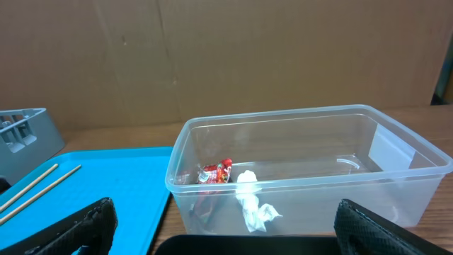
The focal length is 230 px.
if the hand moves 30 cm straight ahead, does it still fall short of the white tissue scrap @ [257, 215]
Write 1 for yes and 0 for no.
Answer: 0
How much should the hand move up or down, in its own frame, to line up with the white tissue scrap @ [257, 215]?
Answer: 14.4 cm down
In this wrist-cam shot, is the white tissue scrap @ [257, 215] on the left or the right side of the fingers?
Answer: Right
